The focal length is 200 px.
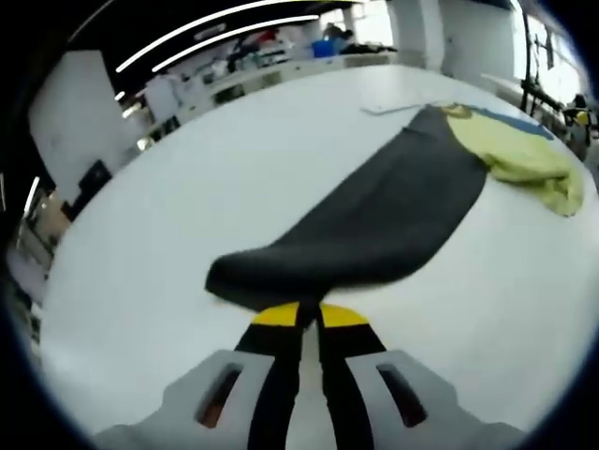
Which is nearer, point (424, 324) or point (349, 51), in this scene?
point (424, 324)

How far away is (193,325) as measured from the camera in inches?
4.86

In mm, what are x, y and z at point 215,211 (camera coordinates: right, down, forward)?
(-104, -10, 208)

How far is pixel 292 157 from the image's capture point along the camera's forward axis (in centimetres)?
24.6

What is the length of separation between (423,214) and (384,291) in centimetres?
7.8

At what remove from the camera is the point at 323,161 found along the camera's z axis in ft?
0.743

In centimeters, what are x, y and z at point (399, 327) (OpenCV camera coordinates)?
(5.6, 6.6, 10.0)

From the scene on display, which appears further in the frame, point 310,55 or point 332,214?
point 310,55

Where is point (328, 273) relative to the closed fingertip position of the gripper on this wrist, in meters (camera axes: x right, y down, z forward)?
(0.016, -0.015, 0.006)

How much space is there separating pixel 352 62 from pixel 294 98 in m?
2.521

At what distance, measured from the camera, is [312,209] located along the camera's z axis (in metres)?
0.179

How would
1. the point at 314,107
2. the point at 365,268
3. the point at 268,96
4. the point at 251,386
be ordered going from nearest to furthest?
1. the point at 251,386
2. the point at 365,268
3. the point at 314,107
4. the point at 268,96

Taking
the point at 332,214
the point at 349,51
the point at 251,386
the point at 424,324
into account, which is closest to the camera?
the point at 251,386

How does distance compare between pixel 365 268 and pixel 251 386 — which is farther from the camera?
pixel 365 268

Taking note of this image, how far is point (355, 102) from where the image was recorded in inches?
14.12

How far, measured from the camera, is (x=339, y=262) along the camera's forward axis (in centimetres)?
13.4

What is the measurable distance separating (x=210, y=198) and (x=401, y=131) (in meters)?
0.277

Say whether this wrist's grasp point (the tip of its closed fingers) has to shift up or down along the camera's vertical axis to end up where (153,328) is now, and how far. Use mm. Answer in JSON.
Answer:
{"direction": "down", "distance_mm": 51}

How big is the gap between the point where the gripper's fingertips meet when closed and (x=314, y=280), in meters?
0.013

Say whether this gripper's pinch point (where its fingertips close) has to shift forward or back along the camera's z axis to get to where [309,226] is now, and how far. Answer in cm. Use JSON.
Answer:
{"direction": "forward", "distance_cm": 4.3}

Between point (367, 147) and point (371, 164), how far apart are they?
0.039 m

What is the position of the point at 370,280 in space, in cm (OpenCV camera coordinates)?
(4.2, 4.1, 12.6)

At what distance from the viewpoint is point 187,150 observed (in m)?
0.389

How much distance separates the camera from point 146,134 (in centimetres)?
135.4

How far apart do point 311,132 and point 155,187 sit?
0.316 meters

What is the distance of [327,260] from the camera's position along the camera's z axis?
0.135 m

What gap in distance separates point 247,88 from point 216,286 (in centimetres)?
452.0
